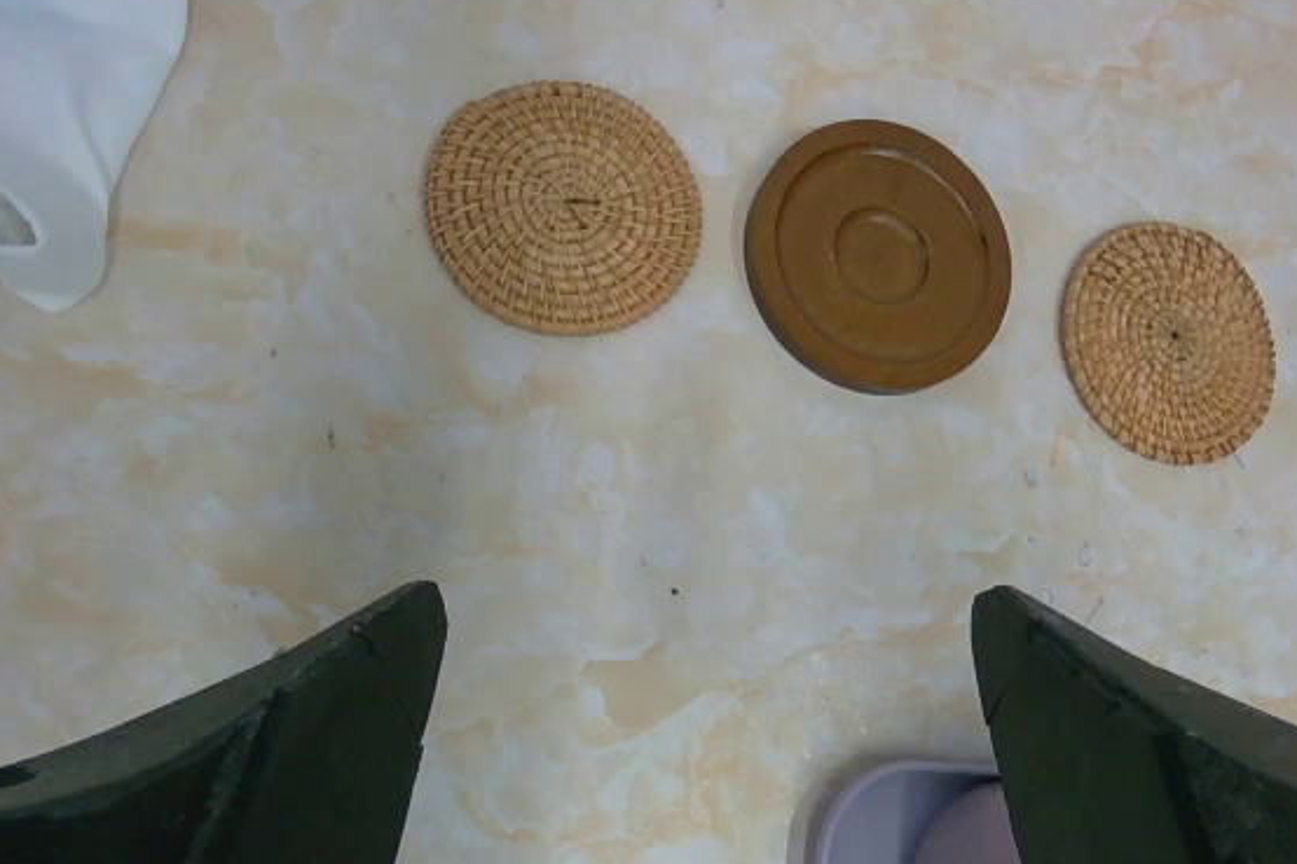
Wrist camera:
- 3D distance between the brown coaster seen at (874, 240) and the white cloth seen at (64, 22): 11.2 inches
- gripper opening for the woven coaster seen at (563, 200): 3.9 inches
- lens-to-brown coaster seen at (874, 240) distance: 14.1 inches
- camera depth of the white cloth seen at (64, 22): 11.3 inches
